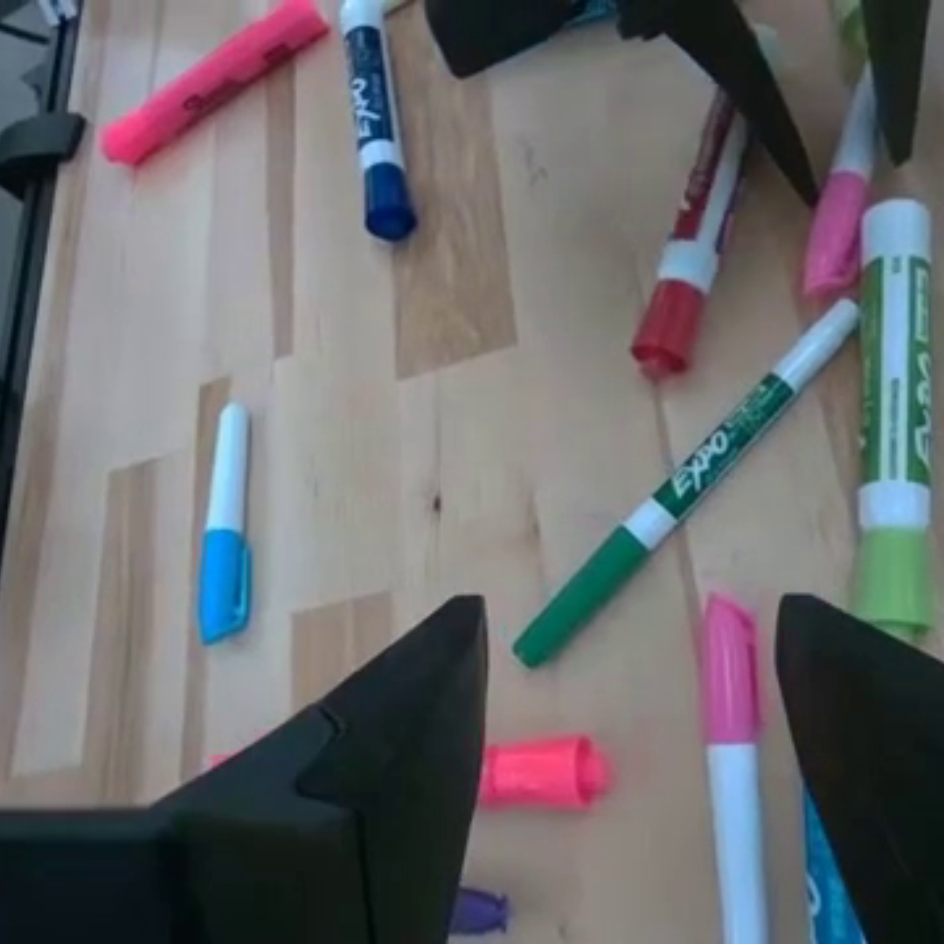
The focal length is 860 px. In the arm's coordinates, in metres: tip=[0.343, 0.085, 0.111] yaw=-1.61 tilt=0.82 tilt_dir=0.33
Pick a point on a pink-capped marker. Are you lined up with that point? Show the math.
Pink-capped marker: pixel (732, 630)
Going straight down, the gripper lands at: (759, 720)
Error right in the picture ≈ -0.005 m
Error up in the picture ≈ 0.023 m
Picture right, in the arm's axes = (cos(yaw), sin(yaw)) = (cos(-1.61), sin(-1.61)) = (-0.039, -0.999)
Picture up, in the arm's axes = (-sin(yaw), cos(yaw)) = (0.999, -0.039)
Move = error right × picture right + error up × picture up = -0.005 × (-0.039, -0.999) + 0.023 × (0.999, -0.039) = (0.023, 0.004) m
New position = tip + move = (0.343, 0.085) + (0.023, 0.004) = (0.366, 0.089) m
Length of the move = √(0.023² + 0.004²) = 0.023 m
Lined up (within 0.02 m)? 0.023 ≥ 0.02, so no
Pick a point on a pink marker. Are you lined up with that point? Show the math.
Pink marker: pixel (829, 253)
Going straight down, the gripper lands at: (759, 720)
Error right in the picture ≈ 0.031 m
Error up in the picture ≈ 0.125 m
Picture right, in the arm's axes = (cos(yaw), sin(yaw)) = (cos(-1.61), sin(-1.61)) = (-0.039, -0.999)
Picture up, in the arm's axes = (-sin(yaw), cos(yaw)) = (0.999, -0.039)
Move = error right × picture right + error up × picture up = 0.031 × (-0.039, -0.999) + 0.125 × (0.999, -0.039) = (0.124, -0.036) m
New position = tip + move = (0.343, 0.085) + (0.124, -0.036) = (0.467, 0.049) m
Length of the move = √(0.124² + (-0.036)²) = 0.129 m
Lined up (within 0.02 m)? 0.129 ≥ 0.02, so no
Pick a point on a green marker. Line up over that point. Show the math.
Green marker: pixel (609, 567)
Going straight down, the gripper lands at: (759, 720)
Error right in the picture ≈ -0.037 m
Error up in the picture ≈ 0.043 m
Picture right, in the arm's axes = (cos(yaw), sin(yaw)) = (cos(-1.61), sin(-1.61)) = (-0.039, -0.999)
Picture up, in the arm's axes = (-sin(yaw), cos(yaw)) = (0.999, -0.039)
Move = error right × picture right + error up × picture up = -0.037 × (-0.039, -0.999) + 0.043 × (0.999, -0.039) = (0.044, 0.035) m
New position = tip + move = (0.343, 0.085) + (0.044, 0.035) = (0.387, 0.120) m
Length of the move = √(0.044² + 0.035²) = 0.056 m
Lined up before moving (within 0.02 m)? 0.056 ≥ 0.02, so no
